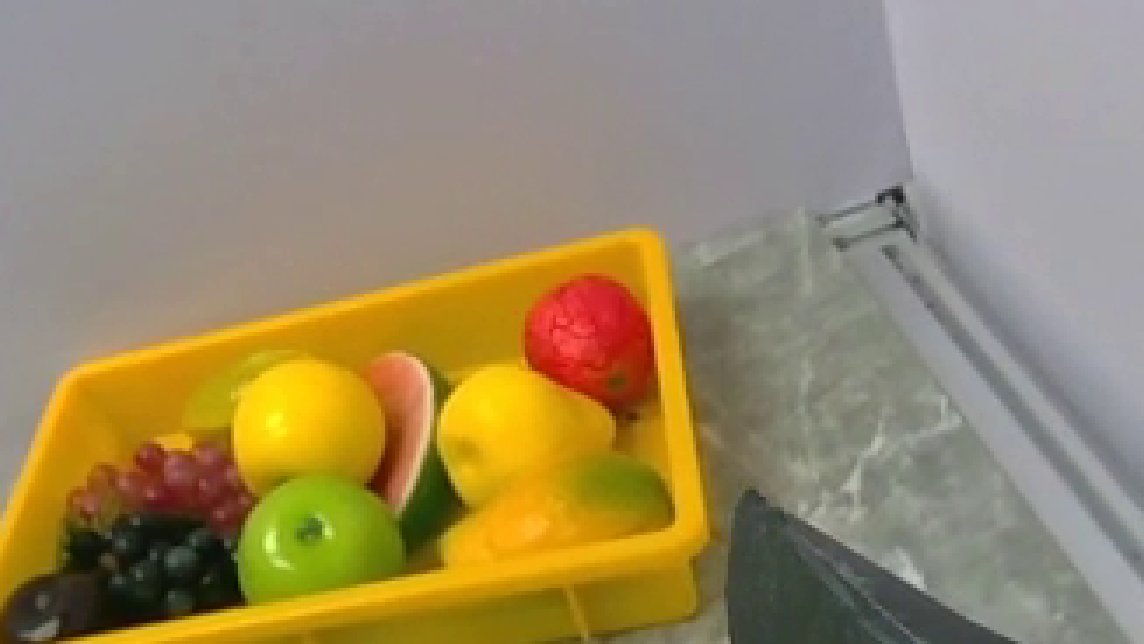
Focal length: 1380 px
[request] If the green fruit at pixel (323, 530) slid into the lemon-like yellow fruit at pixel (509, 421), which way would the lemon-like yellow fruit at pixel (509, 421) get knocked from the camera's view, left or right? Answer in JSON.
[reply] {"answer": "right"}
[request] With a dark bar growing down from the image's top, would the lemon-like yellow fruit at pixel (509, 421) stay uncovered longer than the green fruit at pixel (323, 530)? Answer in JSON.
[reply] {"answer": "no"}
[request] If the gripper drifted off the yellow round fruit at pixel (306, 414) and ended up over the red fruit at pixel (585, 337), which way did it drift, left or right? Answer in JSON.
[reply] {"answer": "right"}
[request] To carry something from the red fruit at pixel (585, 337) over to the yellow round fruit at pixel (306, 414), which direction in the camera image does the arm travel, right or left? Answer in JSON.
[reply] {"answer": "left"}
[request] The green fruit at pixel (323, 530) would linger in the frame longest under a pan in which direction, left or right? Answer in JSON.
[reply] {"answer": "left"}
